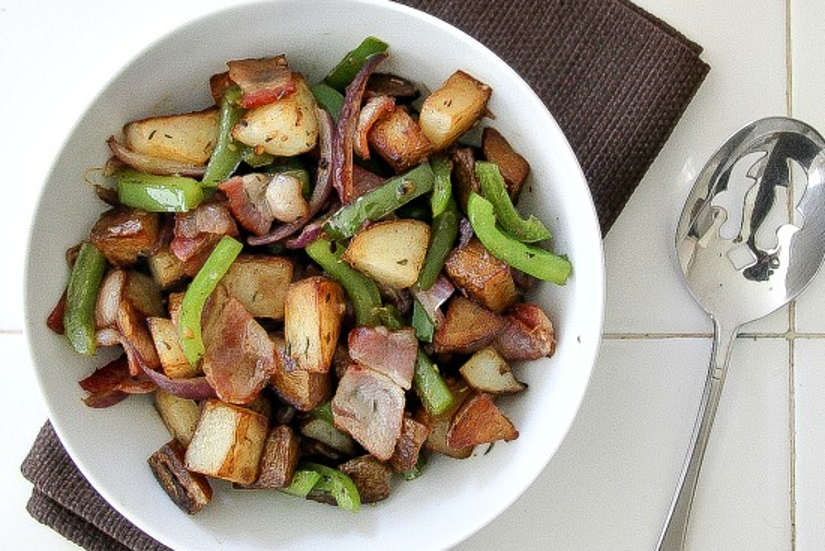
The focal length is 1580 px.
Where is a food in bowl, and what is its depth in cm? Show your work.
Pixel: (315, 281)
Edge pixels: (72, 340), (540, 222)
Apparent size = sqrt((540 - 72)^2 + (340 - 222)^2) = 483 px
Actual size: about 19.1 cm
Depth = focal length * actual size / apparent size = 1580 * 19.1 / 483 = 62.5 cm
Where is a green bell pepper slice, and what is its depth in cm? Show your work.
Pixel: (203, 295)
Edge pixels: (183, 353), (227, 236)
Apparent size = sqrt((227 - 183)^2 + (353 - 236)^2) = 125 px
Actual size: about 4.8 cm
Depth = focal length * actual size / apparent size = 1580 * 4.8 / 125 = 60.7 cm
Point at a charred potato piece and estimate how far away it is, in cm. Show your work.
Pixel: (174, 137)
Edge pixels: (123, 137), (216, 134)
Apparent size = sqrt((216 - 123)^2 + (137 - 134)^2) = 93 px
Actual size: about 3.7 cm
Depth = focal length * actual size / apparent size = 1580 * 3.7 / 93 = 62.9 cm
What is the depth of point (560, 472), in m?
0.696
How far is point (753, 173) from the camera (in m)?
0.688
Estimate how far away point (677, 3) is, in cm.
69.3
